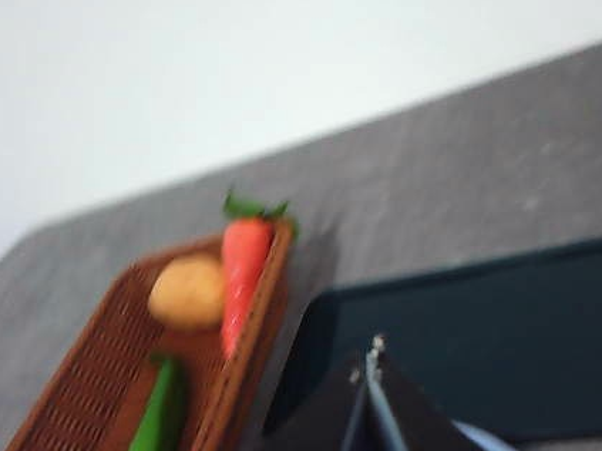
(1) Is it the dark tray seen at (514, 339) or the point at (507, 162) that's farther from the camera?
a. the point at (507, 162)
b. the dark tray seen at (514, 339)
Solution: a.
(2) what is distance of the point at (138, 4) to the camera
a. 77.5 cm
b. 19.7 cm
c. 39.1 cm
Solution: a.
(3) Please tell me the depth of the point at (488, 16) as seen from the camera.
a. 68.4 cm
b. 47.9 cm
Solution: a.
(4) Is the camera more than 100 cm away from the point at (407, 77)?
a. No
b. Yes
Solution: a.
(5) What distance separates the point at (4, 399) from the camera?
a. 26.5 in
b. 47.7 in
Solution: a.
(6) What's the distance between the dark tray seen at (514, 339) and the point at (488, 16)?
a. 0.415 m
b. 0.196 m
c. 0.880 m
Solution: a.
